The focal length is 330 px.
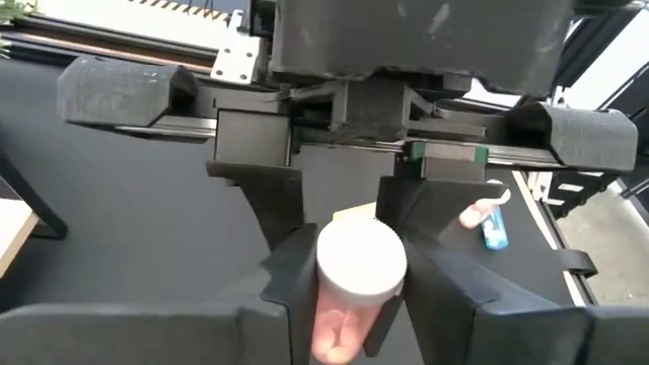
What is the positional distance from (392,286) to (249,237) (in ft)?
0.801

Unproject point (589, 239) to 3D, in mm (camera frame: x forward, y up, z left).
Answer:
(1626, -272, -1314)

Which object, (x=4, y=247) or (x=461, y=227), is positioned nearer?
(x=4, y=247)

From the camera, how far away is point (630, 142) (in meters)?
0.106

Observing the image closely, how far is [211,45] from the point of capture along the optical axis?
480 mm

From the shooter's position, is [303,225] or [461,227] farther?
[461,227]

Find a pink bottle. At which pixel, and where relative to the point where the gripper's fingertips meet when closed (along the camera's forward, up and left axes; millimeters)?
(362,263), offset (-16, -3, 0)

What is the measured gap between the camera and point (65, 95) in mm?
92

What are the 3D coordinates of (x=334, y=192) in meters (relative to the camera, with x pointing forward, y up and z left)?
(0.374, -0.007, -0.008)

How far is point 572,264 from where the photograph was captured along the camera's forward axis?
0.378 meters

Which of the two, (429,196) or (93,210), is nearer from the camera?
(429,196)

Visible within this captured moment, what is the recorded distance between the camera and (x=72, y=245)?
0.275m

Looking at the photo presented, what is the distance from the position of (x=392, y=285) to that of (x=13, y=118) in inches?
17.11

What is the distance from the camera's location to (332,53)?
6.5 cm

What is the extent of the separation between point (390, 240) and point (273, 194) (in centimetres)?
4.1

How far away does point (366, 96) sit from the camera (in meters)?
0.087

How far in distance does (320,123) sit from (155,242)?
0.803 feet

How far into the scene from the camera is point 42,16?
42.0cm
